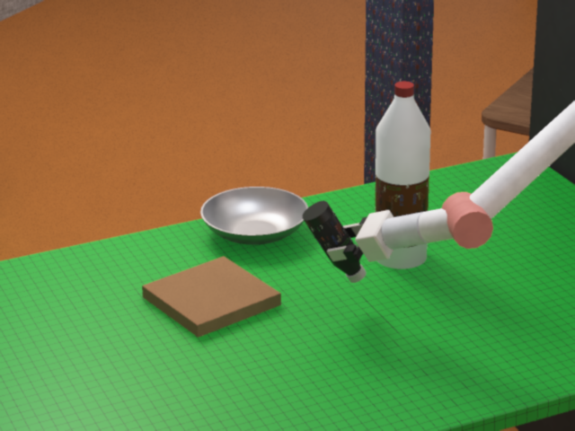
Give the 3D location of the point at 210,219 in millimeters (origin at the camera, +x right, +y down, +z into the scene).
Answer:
(-133, 7, 2770)

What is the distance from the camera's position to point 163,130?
475.3 cm

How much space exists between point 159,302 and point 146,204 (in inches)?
70.89

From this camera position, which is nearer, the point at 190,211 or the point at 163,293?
the point at 163,293

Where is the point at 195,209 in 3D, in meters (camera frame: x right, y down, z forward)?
(-0.247, -0.016, 4.283)

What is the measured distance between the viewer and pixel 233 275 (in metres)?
2.591

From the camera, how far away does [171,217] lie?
4.242m

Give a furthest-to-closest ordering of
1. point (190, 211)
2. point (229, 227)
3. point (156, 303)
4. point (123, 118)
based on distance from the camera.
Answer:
point (123, 118) > point (190, 211) > point (229, 227) > point (156, 303)

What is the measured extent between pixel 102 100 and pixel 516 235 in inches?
96.54

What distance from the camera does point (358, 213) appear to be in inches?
111.58

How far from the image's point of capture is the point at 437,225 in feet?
7.693

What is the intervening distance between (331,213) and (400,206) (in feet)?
0.603

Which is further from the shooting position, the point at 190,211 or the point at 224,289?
the point at 190,211

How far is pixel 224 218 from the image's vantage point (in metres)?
2.796

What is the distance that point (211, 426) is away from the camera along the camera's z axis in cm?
224.6

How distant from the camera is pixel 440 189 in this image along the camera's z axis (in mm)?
2918

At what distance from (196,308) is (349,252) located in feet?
0.862

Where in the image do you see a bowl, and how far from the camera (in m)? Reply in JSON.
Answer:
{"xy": [253, 215], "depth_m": 2.818}
